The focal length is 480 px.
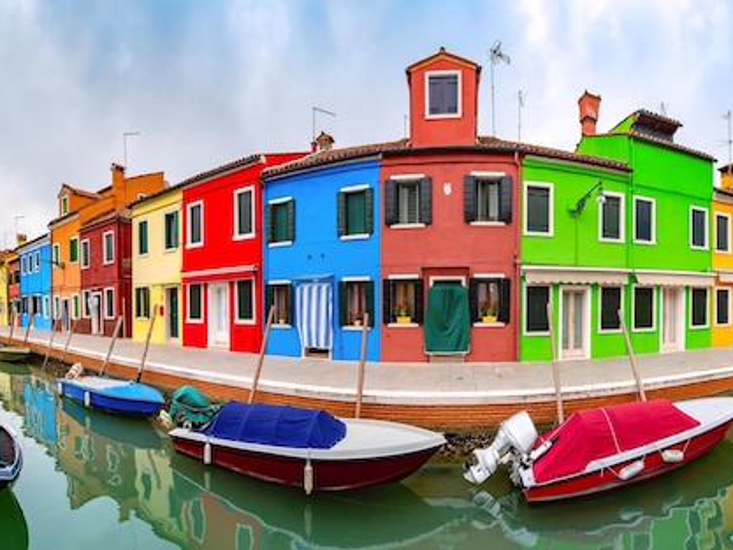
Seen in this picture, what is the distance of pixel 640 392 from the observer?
8990mm

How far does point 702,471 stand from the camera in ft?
26.7

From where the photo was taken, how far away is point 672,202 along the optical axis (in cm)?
1539

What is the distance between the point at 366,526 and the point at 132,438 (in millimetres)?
6733

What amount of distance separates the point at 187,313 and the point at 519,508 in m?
14.8

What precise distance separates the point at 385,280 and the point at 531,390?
17.5 ft

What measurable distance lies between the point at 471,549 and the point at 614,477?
2.61 m

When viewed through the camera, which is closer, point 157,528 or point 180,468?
point 157,528

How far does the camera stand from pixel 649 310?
578 inches

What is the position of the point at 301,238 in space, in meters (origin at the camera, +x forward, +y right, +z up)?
(14.65, -1.98, 1.13)

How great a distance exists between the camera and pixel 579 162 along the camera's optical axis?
13.5 meters

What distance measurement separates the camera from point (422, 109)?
1331cm

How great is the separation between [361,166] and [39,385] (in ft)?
46.5

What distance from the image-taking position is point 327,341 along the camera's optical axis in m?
13.7

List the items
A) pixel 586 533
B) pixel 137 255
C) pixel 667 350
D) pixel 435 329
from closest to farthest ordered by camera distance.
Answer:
1. pixel 586 533
2. pixel 435 329
3. pixel 667 350
4. pixel 137 255

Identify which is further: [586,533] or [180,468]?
[180,468]

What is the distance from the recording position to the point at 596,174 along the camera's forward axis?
13961mm

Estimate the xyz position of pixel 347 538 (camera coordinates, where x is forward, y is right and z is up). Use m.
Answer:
(6.30, -0.25, -3.48)

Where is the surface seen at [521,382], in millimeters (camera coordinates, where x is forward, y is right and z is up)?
(9822, 3218, -2226)

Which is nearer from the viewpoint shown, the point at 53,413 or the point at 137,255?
the point at 53,413

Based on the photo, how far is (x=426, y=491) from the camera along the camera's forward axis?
7.41 m

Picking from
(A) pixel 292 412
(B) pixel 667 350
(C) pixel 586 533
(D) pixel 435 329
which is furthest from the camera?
(B) pixel 667 350

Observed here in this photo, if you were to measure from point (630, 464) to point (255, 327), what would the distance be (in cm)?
1139
